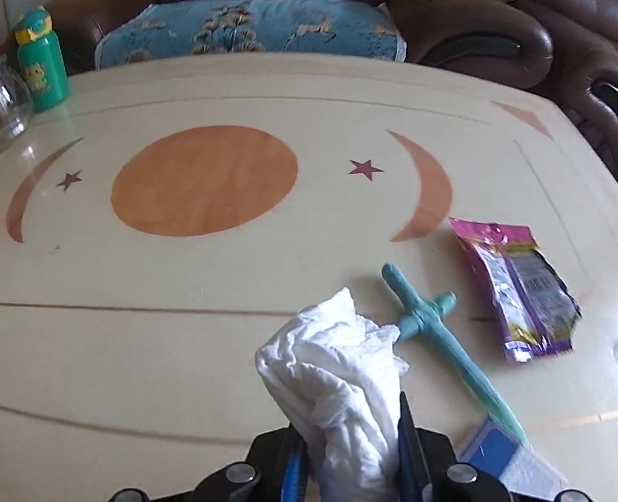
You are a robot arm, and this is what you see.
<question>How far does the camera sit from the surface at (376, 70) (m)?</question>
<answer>0.607 m</answer>
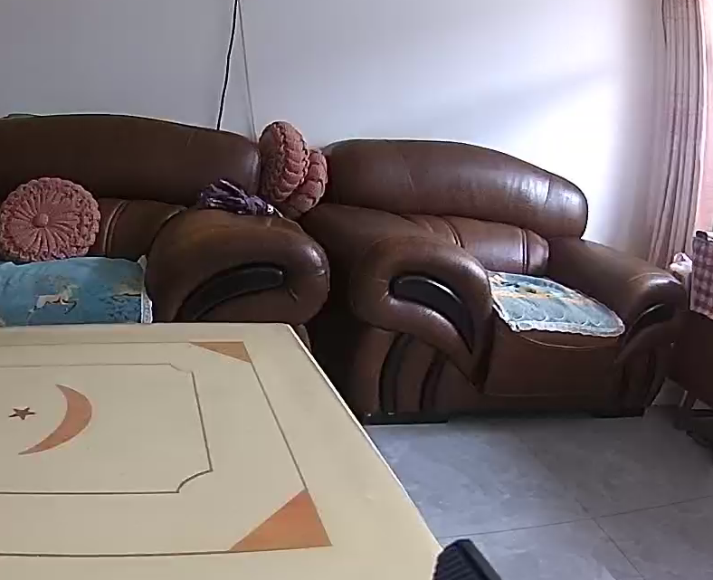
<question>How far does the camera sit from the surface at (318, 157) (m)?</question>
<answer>2.114 m</answer>
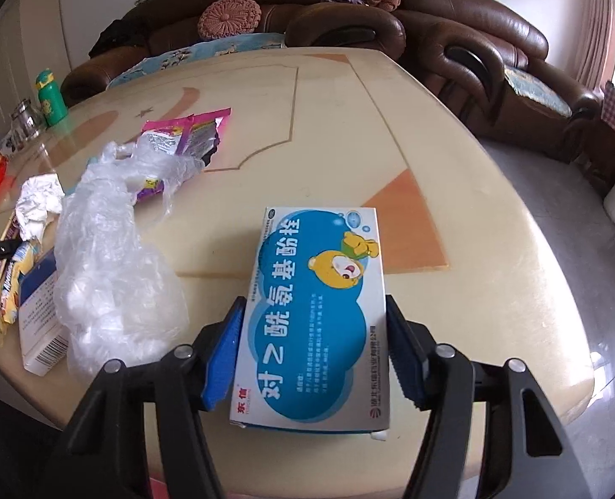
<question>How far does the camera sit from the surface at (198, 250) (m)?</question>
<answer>0.153 m</answer>
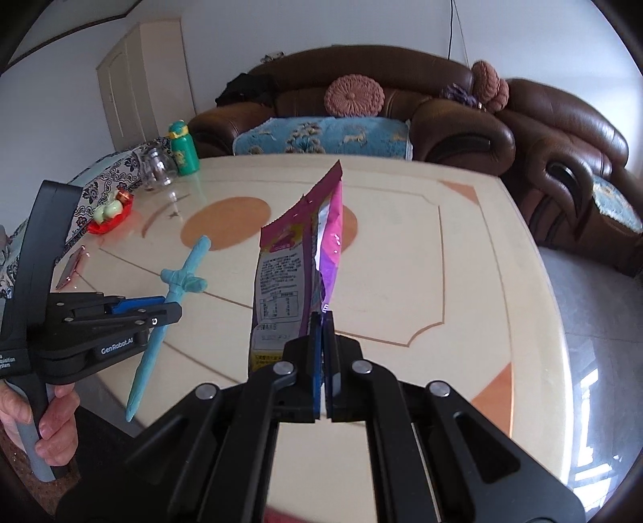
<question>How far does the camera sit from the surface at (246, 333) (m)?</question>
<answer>0.288 m</answer>
